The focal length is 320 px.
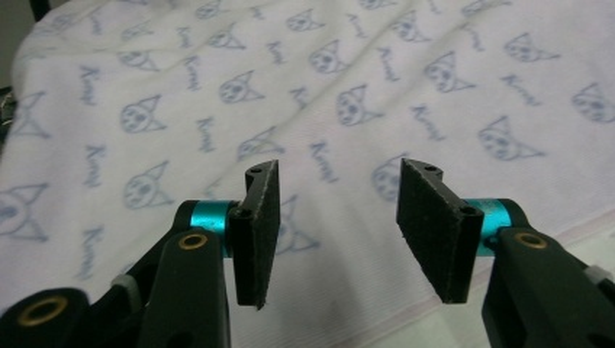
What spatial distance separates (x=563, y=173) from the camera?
0.147 meters

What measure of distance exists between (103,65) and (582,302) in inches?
10.92

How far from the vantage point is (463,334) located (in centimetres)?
11.4

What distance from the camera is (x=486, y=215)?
0.249ft

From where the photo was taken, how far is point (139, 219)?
15.1 centimetres

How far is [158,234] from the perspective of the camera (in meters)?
0.145

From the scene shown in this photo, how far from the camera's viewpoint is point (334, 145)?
16.6 cm

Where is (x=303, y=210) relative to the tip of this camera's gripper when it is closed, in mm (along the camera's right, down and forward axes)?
(-10, 11, 34)

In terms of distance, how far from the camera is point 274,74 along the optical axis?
203mm

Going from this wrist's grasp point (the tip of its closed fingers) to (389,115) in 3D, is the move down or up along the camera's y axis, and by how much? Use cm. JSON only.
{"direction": "up", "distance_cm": 3.9}

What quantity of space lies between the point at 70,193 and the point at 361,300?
15.6 cm

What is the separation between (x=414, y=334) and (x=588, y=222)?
9.1cm

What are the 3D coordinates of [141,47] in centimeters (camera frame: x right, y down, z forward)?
(-12.5, -9.6, 23.7)

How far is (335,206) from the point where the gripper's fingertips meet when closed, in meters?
0.035

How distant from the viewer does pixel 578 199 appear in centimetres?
14.0

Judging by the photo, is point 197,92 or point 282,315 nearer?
point 282,315

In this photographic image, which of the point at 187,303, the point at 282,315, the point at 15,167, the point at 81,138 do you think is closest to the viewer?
the point at 187,303

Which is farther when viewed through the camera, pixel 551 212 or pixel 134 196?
pixel 134 196

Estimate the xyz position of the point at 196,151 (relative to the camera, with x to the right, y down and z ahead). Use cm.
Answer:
(-6.0, -1.2, 17.3)

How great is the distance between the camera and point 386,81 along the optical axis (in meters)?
0.190

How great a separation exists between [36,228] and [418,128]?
7.62 inches

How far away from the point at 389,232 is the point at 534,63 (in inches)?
5.73

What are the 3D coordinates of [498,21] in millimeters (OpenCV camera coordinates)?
(130, -104, 212)

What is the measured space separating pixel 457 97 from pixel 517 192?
6.2 centimetres

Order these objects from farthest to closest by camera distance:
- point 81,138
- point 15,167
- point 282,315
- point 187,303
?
point 81,138 > point 15,167 > point 282,315 > point 187,303

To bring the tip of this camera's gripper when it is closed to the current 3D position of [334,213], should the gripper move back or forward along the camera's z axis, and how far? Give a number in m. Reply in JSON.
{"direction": "forward", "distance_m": 0.031}
